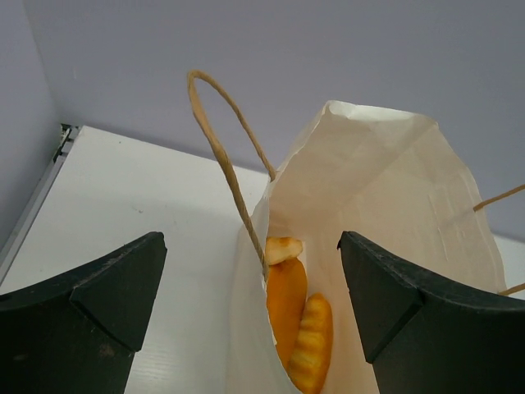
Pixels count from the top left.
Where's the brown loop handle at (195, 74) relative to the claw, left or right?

left

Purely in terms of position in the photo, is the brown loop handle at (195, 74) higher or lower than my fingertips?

higher

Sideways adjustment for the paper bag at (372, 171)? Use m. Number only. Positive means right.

0.129

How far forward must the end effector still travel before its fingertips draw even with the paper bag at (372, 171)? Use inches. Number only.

6.8

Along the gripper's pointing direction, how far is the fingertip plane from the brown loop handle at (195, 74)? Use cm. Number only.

32.8

